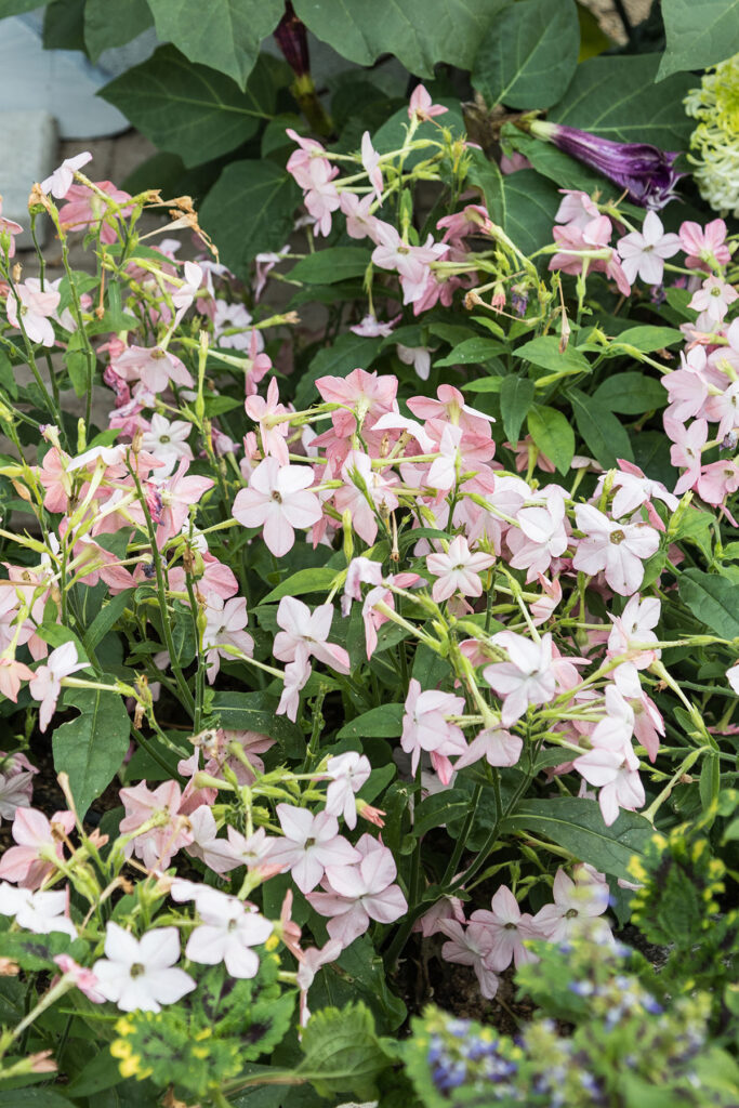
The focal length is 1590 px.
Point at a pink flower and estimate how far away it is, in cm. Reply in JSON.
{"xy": [360, 893], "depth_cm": 76.2}
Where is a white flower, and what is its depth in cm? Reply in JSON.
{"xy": [142, 970], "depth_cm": 67.5}
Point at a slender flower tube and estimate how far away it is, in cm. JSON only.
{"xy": [616, 162], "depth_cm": 115.5}
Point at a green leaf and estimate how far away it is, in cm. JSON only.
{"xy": [190, 104], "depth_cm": 134.7}
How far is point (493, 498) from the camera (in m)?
0.812
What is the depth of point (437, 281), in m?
1.042
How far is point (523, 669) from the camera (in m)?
0.716
